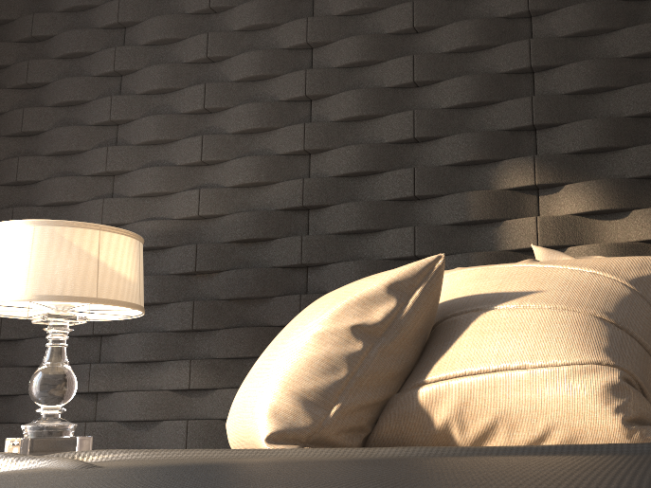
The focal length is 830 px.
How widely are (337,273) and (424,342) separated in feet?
3.89

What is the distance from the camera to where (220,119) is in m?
3.12

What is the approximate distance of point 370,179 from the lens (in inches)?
111

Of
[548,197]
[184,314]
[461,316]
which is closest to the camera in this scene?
[461,316]

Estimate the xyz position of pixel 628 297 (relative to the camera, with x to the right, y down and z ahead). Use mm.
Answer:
(567, 101, 1506)

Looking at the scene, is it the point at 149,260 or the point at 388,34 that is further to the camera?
the point at 149,260

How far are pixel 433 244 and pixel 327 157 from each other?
0.51 m

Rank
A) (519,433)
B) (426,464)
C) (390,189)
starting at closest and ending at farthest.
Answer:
(426,464) → (519,433) → (390,189)

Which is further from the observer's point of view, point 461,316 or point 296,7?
point 296,7

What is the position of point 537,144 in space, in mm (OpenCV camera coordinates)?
(679, -320, 2609)

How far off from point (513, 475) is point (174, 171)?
2.46m

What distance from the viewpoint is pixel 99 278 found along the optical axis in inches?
96.3

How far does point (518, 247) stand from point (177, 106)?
4.63 feet

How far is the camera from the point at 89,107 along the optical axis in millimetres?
3364

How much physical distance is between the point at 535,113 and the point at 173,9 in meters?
1.51

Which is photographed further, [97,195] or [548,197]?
[97,195]

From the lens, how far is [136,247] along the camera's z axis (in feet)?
8.50

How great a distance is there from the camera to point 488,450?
114 cm

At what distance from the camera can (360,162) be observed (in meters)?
2.81

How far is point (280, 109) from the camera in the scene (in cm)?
300

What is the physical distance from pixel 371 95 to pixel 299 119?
0.95 ft

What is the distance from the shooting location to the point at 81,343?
10.4 ft

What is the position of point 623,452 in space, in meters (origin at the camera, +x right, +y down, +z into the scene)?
(0.39, 0.27, 1.05)
